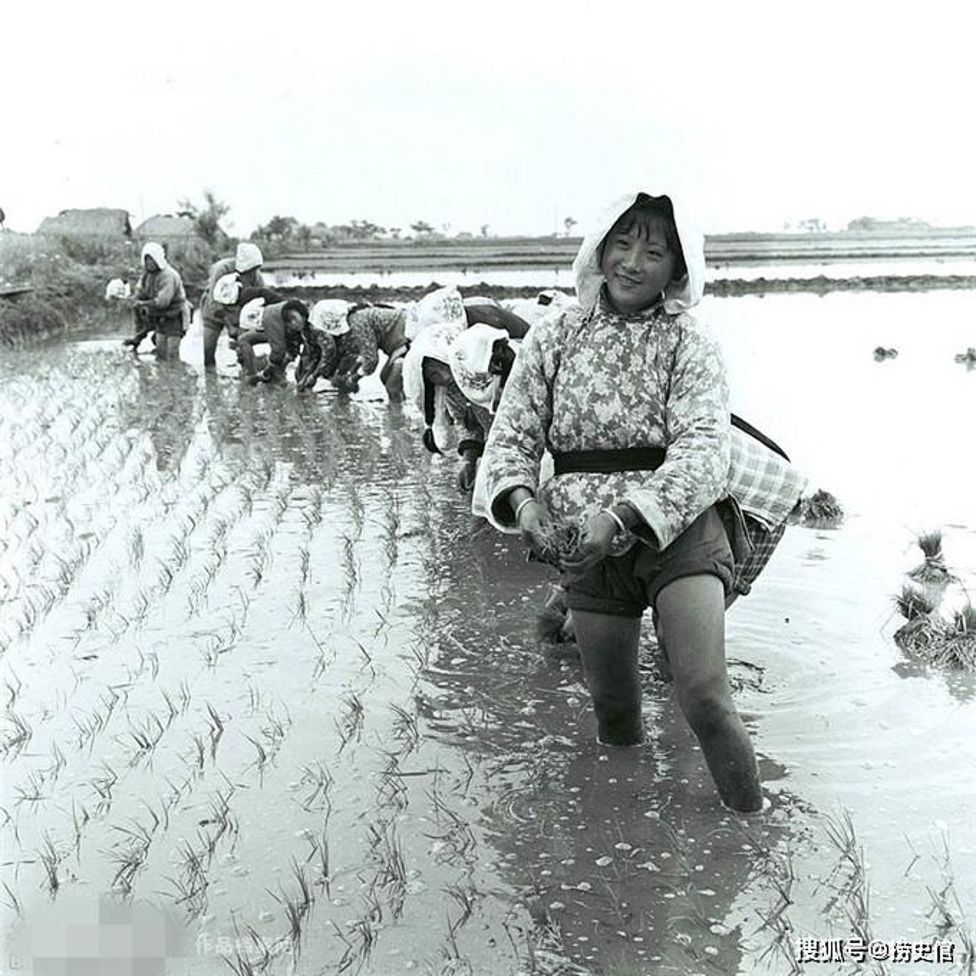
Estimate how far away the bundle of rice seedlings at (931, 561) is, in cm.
503.5
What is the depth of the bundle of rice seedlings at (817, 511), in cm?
618.8
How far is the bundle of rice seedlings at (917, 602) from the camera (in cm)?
432.8
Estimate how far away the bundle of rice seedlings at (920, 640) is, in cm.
415.2
